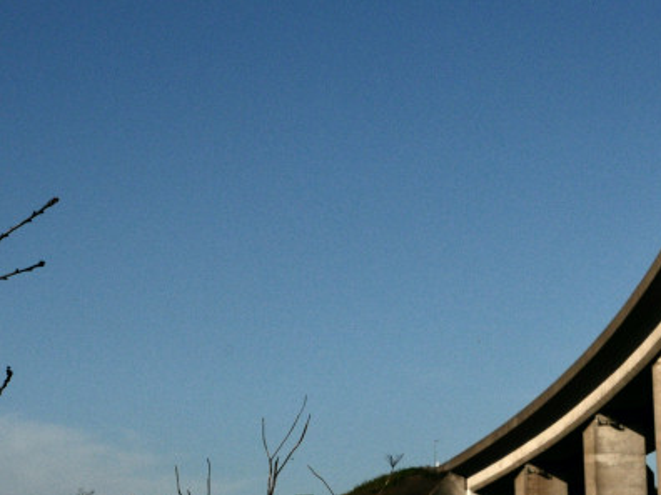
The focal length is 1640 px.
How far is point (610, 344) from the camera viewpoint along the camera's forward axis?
62766 millimetres

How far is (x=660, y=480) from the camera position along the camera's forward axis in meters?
55.1

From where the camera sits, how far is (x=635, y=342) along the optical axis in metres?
61.9

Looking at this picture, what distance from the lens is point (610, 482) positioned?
233 feet

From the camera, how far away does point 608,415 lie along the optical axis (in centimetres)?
7321

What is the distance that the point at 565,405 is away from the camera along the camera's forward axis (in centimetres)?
7686

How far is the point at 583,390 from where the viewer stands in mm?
72637
